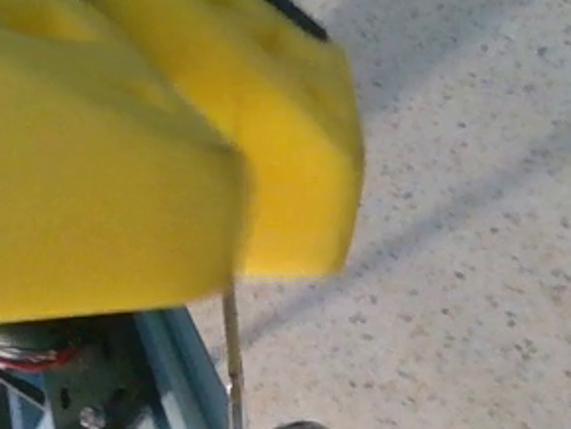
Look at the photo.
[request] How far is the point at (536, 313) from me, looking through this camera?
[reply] 25.5 cm
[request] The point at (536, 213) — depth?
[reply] 27.1 cm
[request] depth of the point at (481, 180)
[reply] 29.5 cm
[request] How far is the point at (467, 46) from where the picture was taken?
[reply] 33.1 cm
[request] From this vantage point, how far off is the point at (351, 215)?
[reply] 9.1 cm
